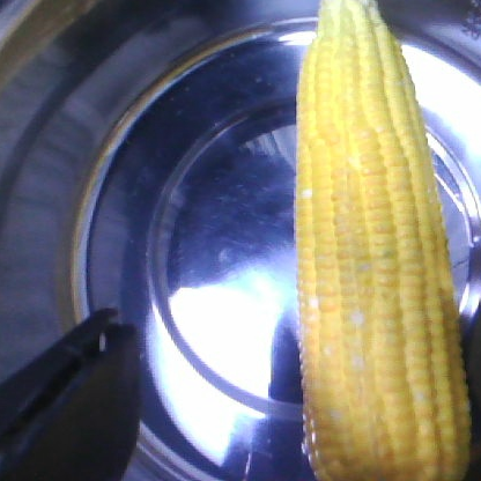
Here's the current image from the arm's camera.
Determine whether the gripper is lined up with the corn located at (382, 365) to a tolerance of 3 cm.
Yes

